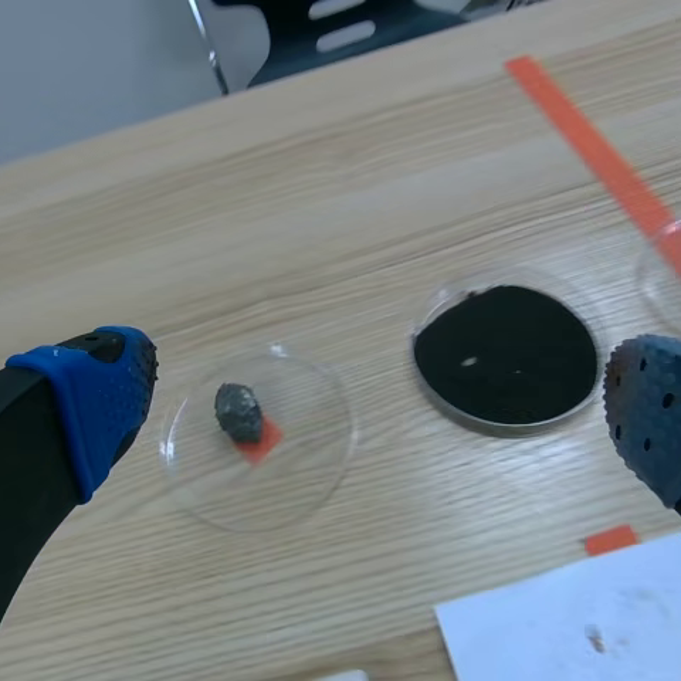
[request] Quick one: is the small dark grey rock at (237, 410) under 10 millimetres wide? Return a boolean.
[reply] false
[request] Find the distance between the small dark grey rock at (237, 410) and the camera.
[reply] 10.0 inches
